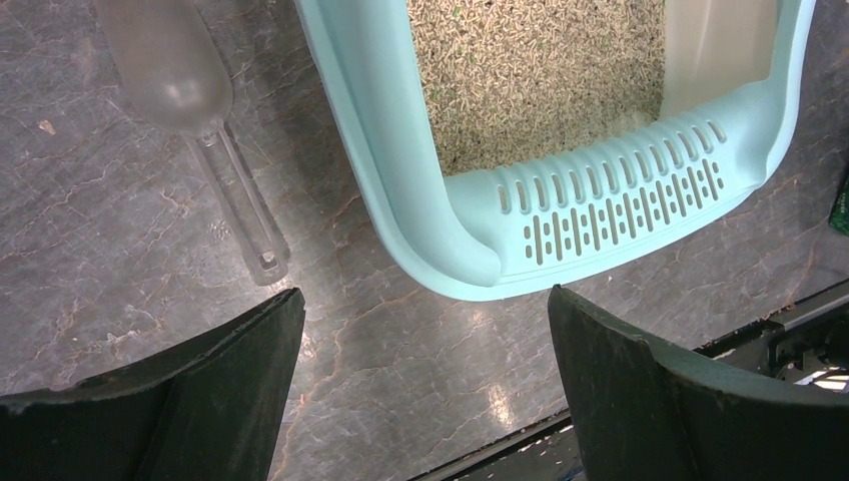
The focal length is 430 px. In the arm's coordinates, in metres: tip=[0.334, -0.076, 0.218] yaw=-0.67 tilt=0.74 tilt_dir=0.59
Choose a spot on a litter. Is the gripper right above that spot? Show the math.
Litter: at (531, 71)
Spot straight below the gripper: (375, 239)
Error right in the image ≈ 0.145 m
Error up in the image ≈ 0.118 m
Image right, in the arm's axes = (cos(yaw), sin(yaw)) = (cos(-0.67), sin(-0.67)) = (0.784, -0.621)
Image up, in the arm's axes = (-sin(yaw), cos(yaw)) = (0.621, 0.784)
Move = error right · image right + error up · image up = 0.145 · (0.784, -0.621) + 0.118 · (0.621, 0.784) = (0.187, 0.002) m
Goal = tip + move = (0.334, -0.076) + (0.187, 0.002) = (0.521, -0.074) m
Distance to move = √(0.187² + 0.002²) = 0.187 m
Lined up (within 0.02 m)? 0.187 ≥ 0.02, so no
